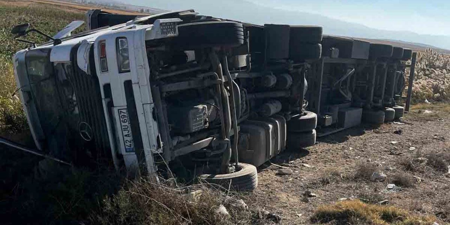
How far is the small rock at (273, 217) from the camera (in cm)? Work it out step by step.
Opposite edges: (263, 213), (281, 219)
True size ≈ 18.7 cm
Size in the image = √((281 - 263)² + (219 - 213)²) = 19 px
Focal length ≈ 410 px
Depth = focal length × true size / size in the image = 410 × 18.7 / 19 = 403.5 cm
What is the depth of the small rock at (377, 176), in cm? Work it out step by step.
Opposite edges: (370, 176), (386, 177)
True size ≈ 21.3 cm
Size in the image = √((386 - 370)² + (177 - 176)²) = 16 px
Depth = focal length × true size / size in the image = 410 × 21.3 / 16 = 545.8 cm
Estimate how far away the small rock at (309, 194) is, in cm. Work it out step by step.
Opposite edges: (304, 191), (316, 196)
True size ≈ 15.3 cm
Size in the image = √((316 - 304)² + (196 - 191)²) = 13 px
Depth = focal length × true size / size in the image = 410 × 15.3 / 13 = 482.5 cm
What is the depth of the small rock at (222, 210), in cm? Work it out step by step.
Opposite edges: (218, 206), (229, 215)
True size ≈ 12.5 cm
Size in the image = √((229 - 218)² + (215 - 206)²) = 14 px
Depth = focal length × true size / size in the image = 410 × 12.5 / 14 = 366.1 cm
